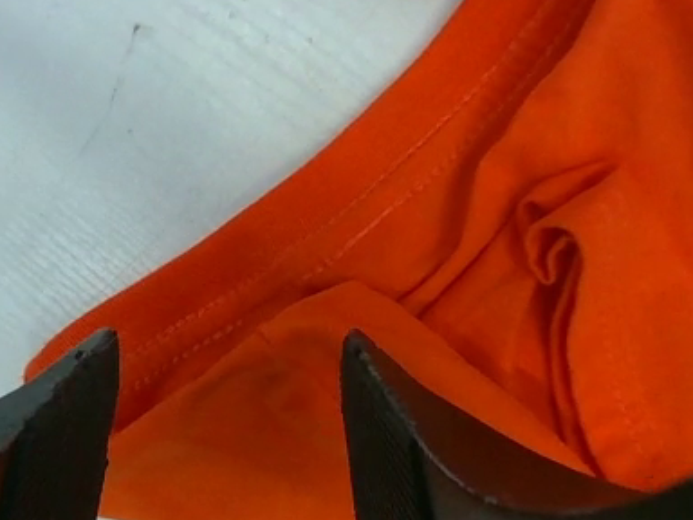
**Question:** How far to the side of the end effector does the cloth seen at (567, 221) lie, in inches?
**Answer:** 3 inches right.

